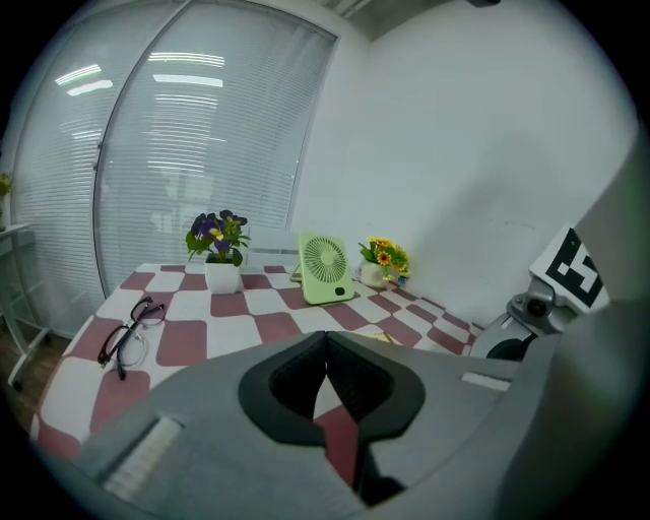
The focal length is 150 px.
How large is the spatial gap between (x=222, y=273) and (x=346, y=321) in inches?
9.67

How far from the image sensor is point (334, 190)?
90.6 cm

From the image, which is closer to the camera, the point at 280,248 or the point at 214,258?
the point at 214,258

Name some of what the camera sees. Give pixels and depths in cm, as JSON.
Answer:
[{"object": "yellow bouquet", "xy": [383, 259], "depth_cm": 39.0}, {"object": "potted purple flower", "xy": [217, 249], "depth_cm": 22.4}, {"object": "green fan", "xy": [324, 268], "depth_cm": 34.2}]

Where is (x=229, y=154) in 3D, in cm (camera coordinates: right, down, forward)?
(-46.2, -49.9, 58.6)

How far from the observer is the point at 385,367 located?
0.060 m

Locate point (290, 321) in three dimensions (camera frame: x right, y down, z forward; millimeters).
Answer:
(-57, 107, 244)

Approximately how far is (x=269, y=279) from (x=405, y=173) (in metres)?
0.636

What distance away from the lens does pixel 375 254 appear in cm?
46.0

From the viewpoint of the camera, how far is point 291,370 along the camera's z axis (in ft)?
0.216

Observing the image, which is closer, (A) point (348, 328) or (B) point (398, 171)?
(A) point (348, 328)

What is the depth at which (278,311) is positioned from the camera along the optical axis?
0.865 ft

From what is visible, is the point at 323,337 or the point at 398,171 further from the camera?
the point at 398,171

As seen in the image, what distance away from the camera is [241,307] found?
246mm

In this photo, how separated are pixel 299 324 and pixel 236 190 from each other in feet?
2.407

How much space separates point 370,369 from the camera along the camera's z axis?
0.064 meters

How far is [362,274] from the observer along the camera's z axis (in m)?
0.497

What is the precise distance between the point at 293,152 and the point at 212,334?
889 mm
